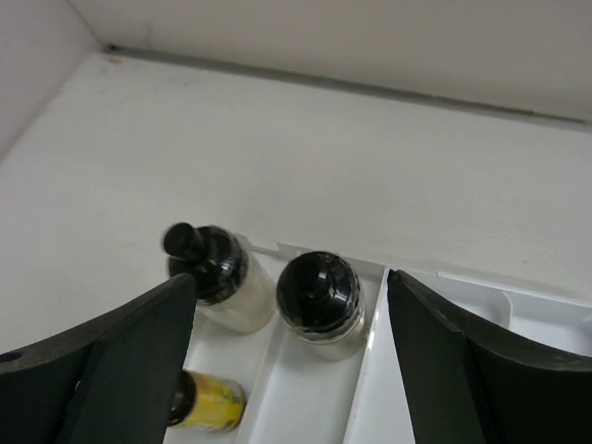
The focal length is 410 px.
A string stretched from the pale bottle @ (222, 279) to the jar @ (321, 297) would measure 3.0 inches.
Seen from the camera, the jar @ (321, 297) lies at a depth of 10.0 inches.
Of the point at (226, 159) and the pale bottle @ (222, 279), the one farther from the camera is the point at (226, 159).
In this photo, of the point at (276, 385) and the point at (182, 354), the more distant one is the point at (276, 385).
From the viewpoint of this photo, the point at (458, 300) is 13.8 inches away.
The photo places the point at (258, 398) at a depth of 13.5 inches.
